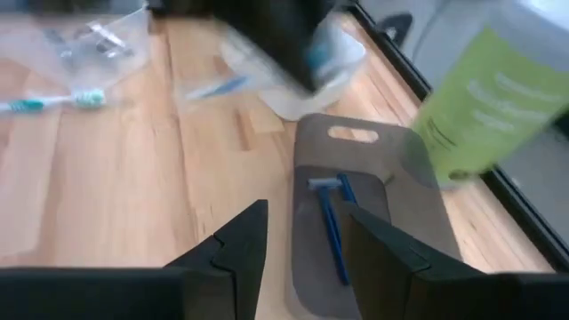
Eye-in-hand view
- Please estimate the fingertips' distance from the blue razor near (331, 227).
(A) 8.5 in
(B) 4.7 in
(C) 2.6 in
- (A) 8.5 in
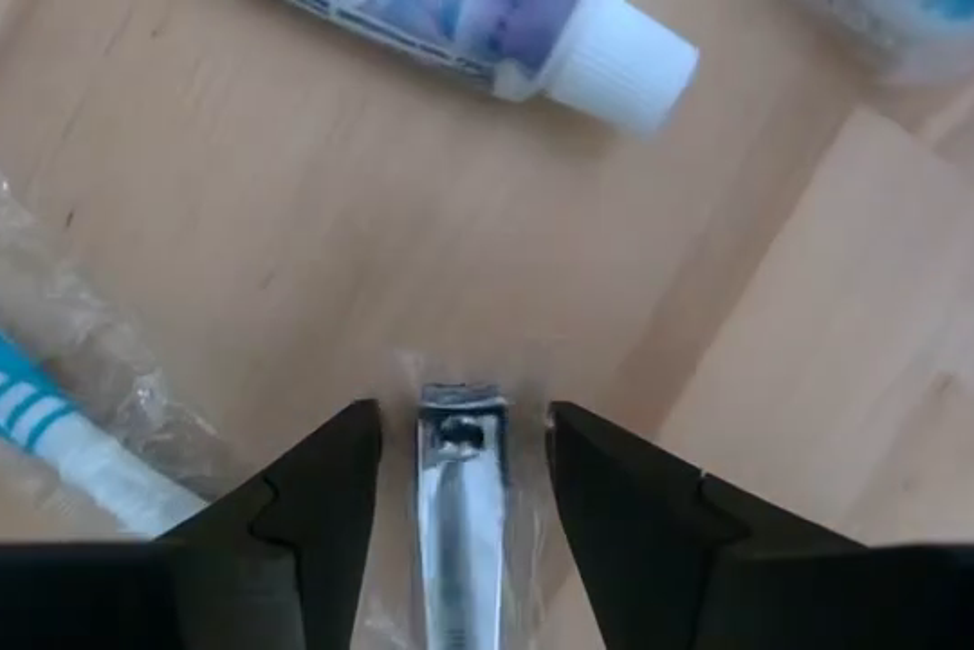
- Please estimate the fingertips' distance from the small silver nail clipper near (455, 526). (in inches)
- 0.7 in
